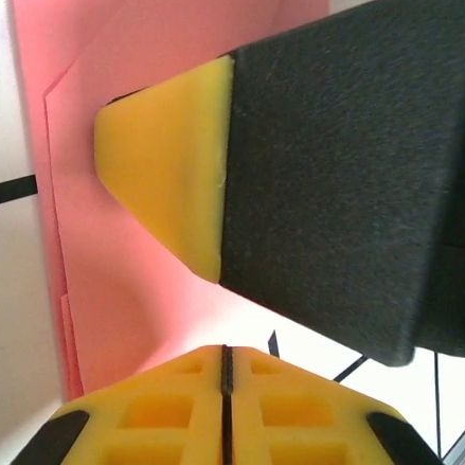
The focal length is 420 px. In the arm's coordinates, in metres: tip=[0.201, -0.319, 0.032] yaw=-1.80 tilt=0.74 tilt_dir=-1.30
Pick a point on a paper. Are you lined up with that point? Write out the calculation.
Paper: at (129, 20)
Spot straight below the gripper: (174, 332)
Gap right in the picture ≈ -0.011 m
Gap up in the picture ≈ 0.077 m
Picture right, in the arm's axes = (cos(yaw), sin(yaw)) = (cos(-1.80), sin(-1.80)) = (-0.227, -0.974)
Picture up, in the arm's axes = (-sin(yaw), cos(yaw)) = (0.974, -0.227)
Move = gap right × picture right + gap up × picture up = -0.011 × (-0.227, -0.974) + 0.077 × (0.974, -0.227) = (0.077, -0.007) m
Goal = tip + move = (0.201, -0.319) + (0.077, -0.007) = (0.278, -0.326) m
Distance to move = √(0.077² + (-0.007)²) = 0.077 m
Lined up (within 0.02 m)? 0.077 ≥ 0.02, so no
